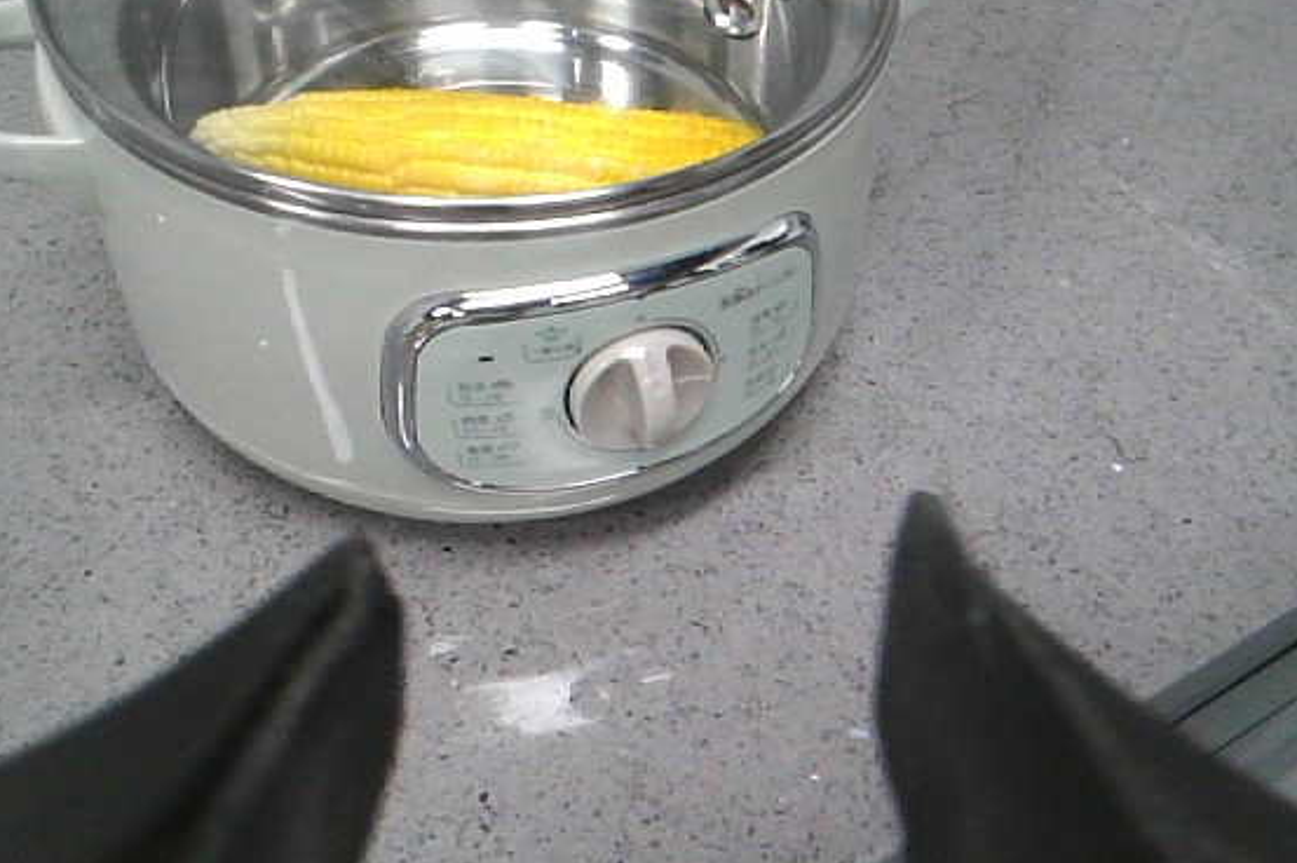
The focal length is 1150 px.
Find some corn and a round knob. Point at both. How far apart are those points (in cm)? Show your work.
Corn: pixel (381, 139), depth: about 34.1 cm
Round knob: pixel (636, 395), depth: about 28.6 cm
Difference across the image: about 10.7 cm
Depth difference = 34.1 - 28.6 = 5.5 cm
Total distance = sqrt(difference across the image^2 + depth difference^2) = sqrt(10.7^2 + 5.5^2) = 12.0 cm
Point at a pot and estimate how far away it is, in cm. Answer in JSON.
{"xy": [470, 359], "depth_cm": 27.5}
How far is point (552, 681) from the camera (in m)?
0.327
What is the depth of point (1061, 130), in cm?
51.1
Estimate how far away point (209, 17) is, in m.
0.365
